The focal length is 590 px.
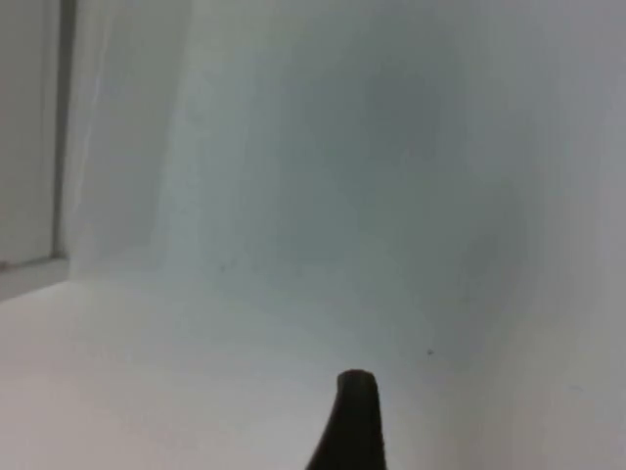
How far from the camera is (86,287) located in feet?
0.992

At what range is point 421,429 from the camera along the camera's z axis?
291 mm

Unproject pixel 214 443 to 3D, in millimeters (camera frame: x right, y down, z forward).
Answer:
(-48, 94, 295)

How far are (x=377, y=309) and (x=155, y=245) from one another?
0.116 meters

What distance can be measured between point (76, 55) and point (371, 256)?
18.3 cm

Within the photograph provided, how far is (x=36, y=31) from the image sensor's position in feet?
1.022

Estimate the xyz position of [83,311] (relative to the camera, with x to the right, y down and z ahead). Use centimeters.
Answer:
(-11.5, 3.0, 30.2)

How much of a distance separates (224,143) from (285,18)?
0.071 metres

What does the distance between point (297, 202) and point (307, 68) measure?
0.069 m

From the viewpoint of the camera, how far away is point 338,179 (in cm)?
30.0

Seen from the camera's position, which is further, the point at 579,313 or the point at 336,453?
the point at 579,313

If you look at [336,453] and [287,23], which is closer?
[336,453]

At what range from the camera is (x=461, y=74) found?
30.1 cm

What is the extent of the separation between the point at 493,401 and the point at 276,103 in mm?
183

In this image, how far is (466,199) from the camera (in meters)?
0.297

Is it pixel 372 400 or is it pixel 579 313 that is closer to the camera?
pixel 372 400

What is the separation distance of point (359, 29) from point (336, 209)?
9.2 centimetres

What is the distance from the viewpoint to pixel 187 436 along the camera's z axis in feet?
0.969

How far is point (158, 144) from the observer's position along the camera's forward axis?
30.5 cm

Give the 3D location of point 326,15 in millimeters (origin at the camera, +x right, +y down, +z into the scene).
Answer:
(7, -121, 305)

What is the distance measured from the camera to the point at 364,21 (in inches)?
11.98
